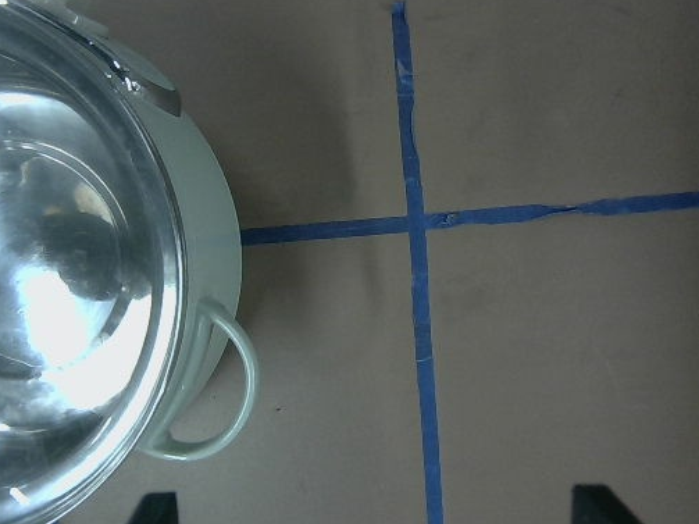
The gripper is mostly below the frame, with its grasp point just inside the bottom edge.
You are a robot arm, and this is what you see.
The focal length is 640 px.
What is the remaining forward travel for the fingers to reach the lid seen at (15,154)? Use a full sentence.
The approach depth from the fingertips to the lid seen at (15,154) is about 19.2 centimeters.
how far sideways is the lid seen at (15,154) from the tool tip
Use a full sentence.
The lateral offset of the lid seen at (15,154) from the gripper fingertips is 17.6 centimeters left.
